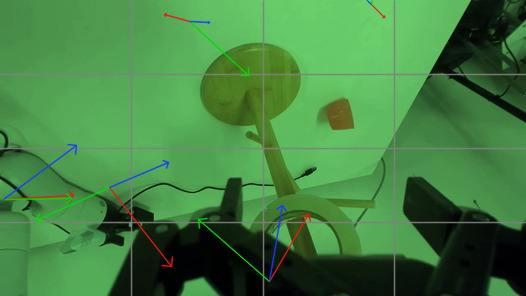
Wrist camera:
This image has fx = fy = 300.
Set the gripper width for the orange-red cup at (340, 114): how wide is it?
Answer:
4.6 centimetres
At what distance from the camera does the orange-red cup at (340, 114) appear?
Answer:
56.0 centimetres
